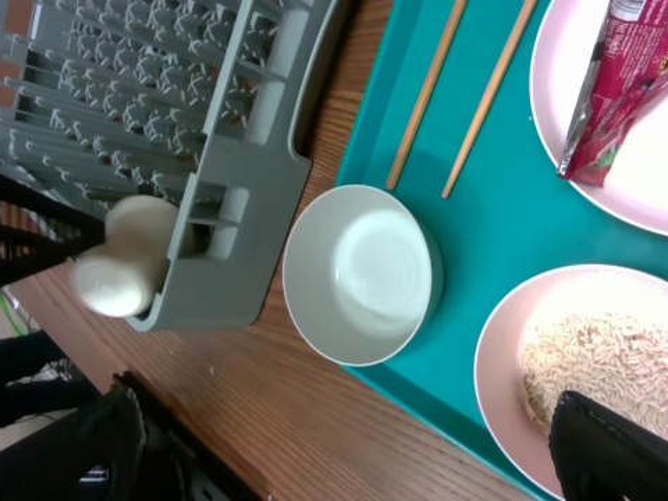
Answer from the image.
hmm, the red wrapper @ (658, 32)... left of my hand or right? right
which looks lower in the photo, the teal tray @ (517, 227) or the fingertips The fingertips.
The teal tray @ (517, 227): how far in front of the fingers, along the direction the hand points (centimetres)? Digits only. 19.2
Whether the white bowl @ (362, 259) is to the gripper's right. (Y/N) Y.
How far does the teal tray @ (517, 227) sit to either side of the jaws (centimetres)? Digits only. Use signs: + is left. -10.7
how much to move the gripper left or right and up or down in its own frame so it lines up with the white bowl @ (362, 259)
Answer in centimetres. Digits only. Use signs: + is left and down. (-1.2, 7.9)
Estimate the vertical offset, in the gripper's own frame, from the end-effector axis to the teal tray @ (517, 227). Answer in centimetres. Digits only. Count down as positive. 3.4
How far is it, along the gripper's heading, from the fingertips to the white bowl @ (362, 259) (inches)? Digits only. 9.3
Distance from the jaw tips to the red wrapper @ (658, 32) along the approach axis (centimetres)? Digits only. 18.4
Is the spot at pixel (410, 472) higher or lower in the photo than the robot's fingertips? Lower.
